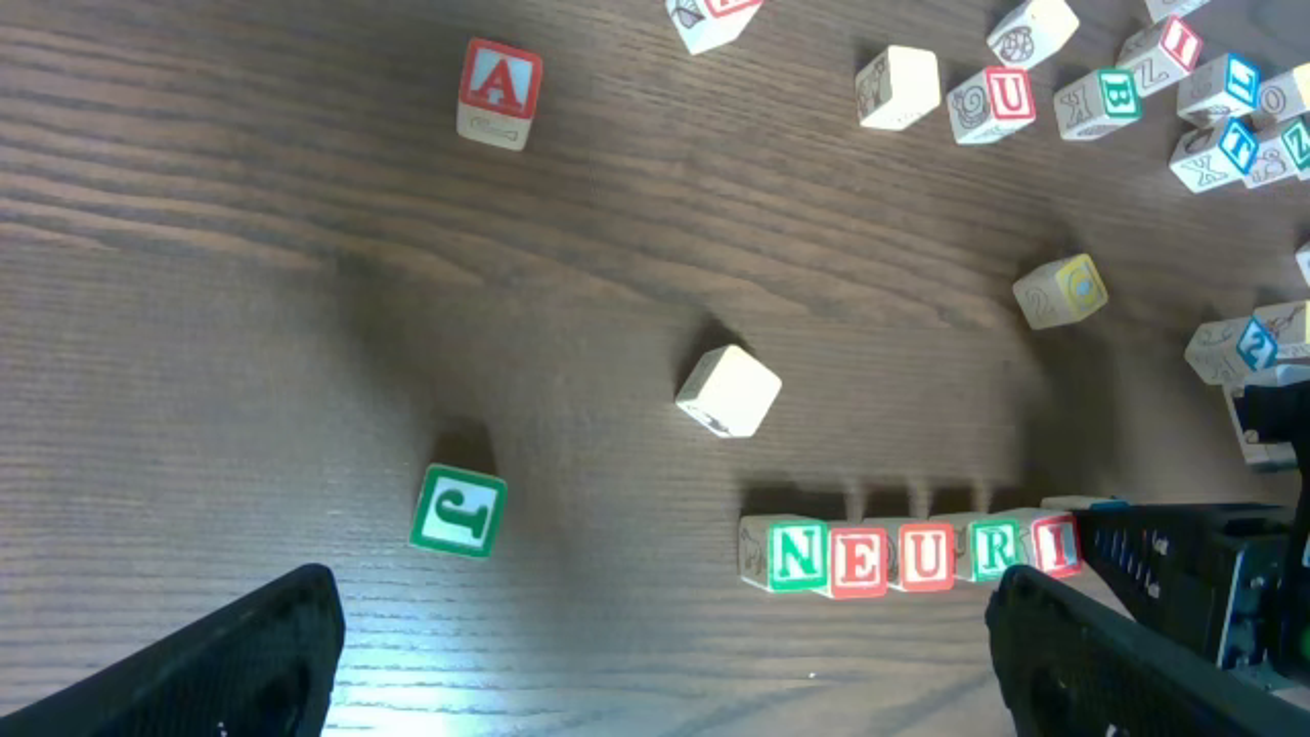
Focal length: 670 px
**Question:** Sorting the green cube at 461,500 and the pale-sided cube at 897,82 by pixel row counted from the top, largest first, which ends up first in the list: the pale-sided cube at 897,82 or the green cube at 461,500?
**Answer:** the green cube

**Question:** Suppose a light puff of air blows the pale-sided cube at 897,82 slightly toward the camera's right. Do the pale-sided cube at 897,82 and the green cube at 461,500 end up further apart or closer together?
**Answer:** further apart

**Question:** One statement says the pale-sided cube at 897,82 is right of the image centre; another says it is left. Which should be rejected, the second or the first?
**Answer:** the second

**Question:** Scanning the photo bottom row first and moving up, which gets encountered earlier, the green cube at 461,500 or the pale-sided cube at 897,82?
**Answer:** the green cube

